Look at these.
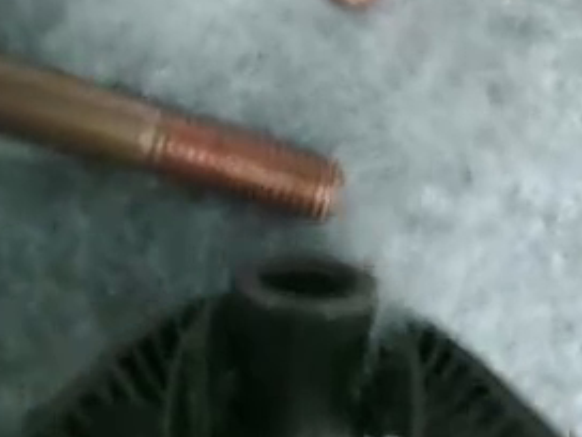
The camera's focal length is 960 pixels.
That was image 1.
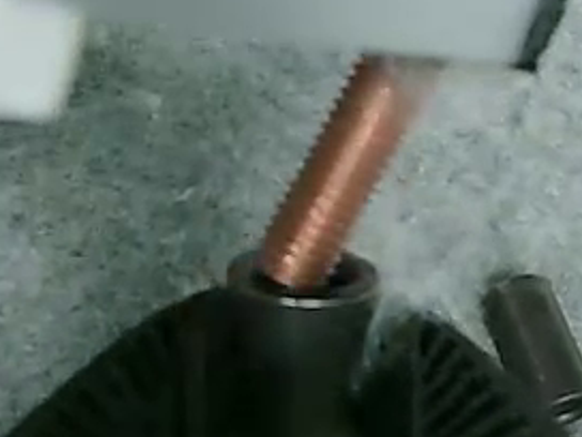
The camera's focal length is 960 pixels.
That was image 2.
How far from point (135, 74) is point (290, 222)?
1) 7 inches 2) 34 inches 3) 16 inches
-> 1) 7 inches
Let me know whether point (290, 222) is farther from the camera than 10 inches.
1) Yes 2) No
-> 2) No
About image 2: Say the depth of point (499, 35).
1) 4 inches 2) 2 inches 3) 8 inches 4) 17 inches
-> 1) 4 inches
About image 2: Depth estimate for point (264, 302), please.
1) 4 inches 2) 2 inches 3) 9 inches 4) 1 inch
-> 1) 4 inches
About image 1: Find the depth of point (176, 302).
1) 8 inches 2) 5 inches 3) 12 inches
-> 2) 5 inches
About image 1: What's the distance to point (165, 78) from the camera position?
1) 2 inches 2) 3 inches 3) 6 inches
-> 3) 6 inches
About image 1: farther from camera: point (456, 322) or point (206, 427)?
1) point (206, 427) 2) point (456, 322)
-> 2) point (456, 322)
